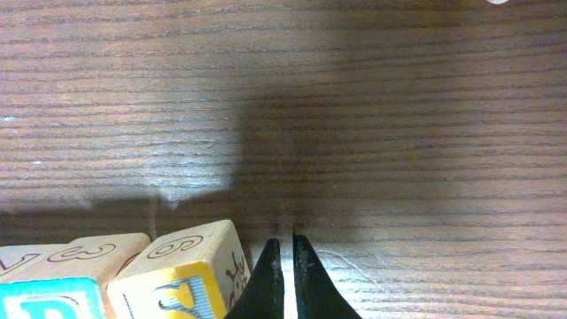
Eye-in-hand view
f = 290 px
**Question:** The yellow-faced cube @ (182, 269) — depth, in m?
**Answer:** About 0.076 meters.

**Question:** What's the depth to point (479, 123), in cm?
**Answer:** Maybe 9.5 centimeters.

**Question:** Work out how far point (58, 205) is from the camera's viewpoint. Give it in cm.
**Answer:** The depth is 10.5 centimeters.

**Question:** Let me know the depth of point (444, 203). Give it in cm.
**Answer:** Roughly 10.0 centimeters from the viewpoint.

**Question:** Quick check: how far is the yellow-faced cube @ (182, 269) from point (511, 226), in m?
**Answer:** I'd say 0.110 meters.

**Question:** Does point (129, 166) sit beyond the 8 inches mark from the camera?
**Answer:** Nope

